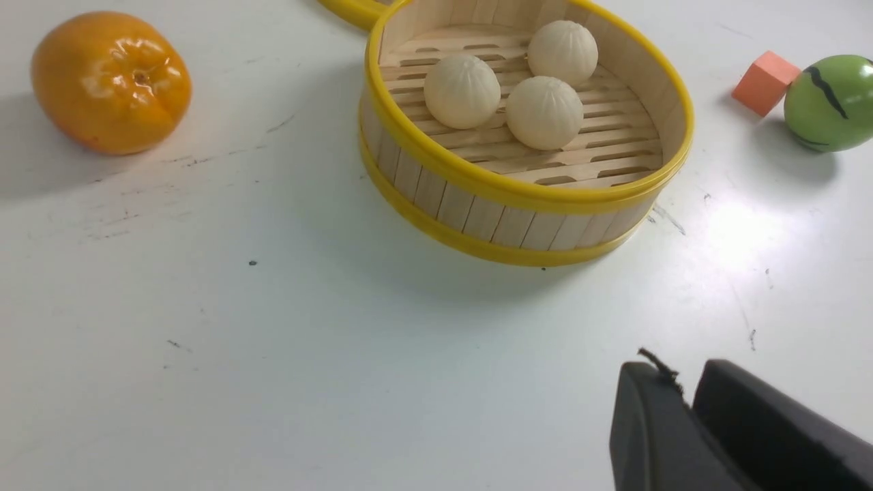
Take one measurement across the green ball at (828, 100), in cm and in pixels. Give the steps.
Real span ≈ 7.3 cm
Edges: (828, 57), (828, 151)
Span in the image = 151 − 57 = 94 px
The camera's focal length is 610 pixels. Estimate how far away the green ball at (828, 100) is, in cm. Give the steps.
Depth = focal length × real span ÷ span in the image = 610 × 7.3 ÷ 94 = 47.4 cm
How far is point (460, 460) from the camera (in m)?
0.31
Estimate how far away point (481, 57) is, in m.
0.47
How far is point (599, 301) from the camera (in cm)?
39.0
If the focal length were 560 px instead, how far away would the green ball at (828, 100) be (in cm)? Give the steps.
Depth = focal length × real span ÷ span in the image = 560 × 7.3 ÷ 94 = 43.5 cm
